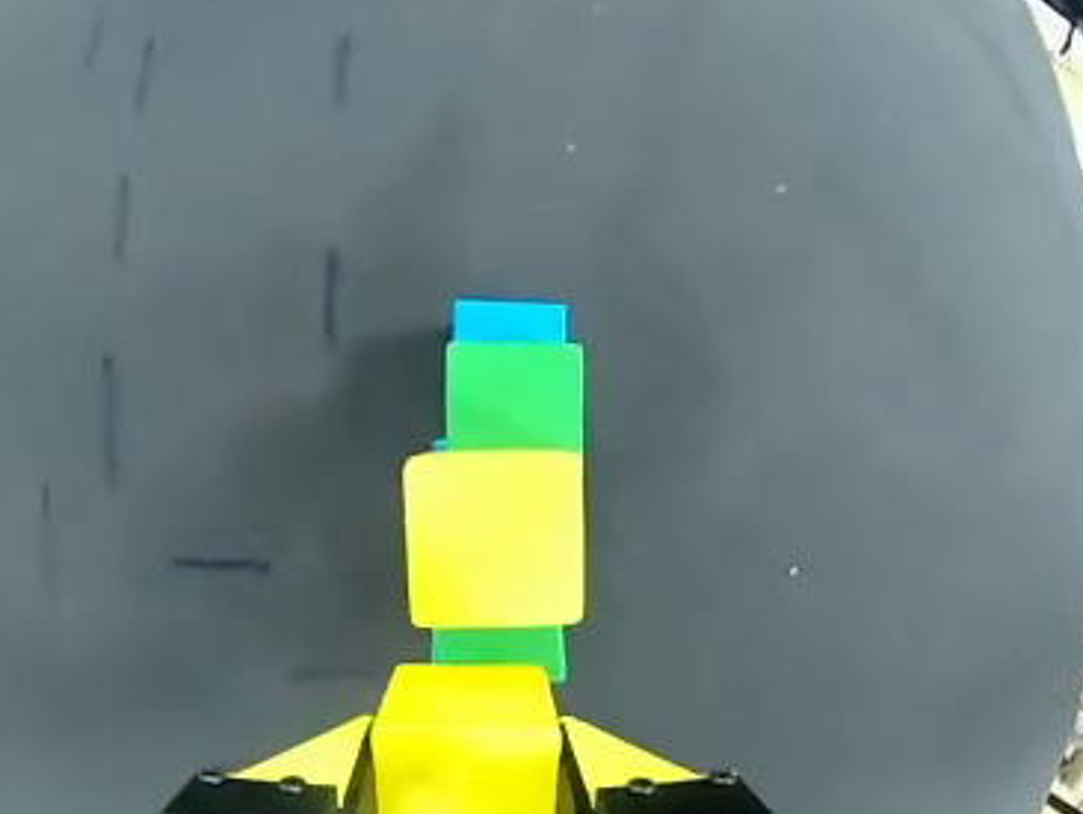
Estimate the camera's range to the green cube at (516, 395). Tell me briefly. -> 13.2 centimetres or so.
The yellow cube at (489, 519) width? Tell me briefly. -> Roughly 3.0 centimetres.
